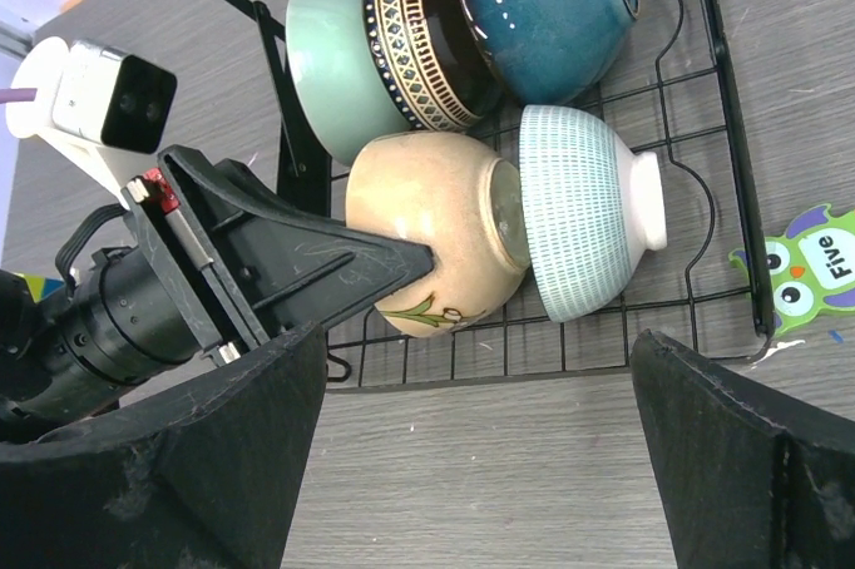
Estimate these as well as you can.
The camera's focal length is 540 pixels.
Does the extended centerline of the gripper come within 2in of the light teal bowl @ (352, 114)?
No
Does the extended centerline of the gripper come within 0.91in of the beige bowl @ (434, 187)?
No
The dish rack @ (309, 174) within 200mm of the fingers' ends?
No
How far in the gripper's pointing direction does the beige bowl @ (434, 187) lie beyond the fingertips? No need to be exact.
About 11cm
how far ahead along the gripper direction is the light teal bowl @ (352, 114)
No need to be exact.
About 20cm
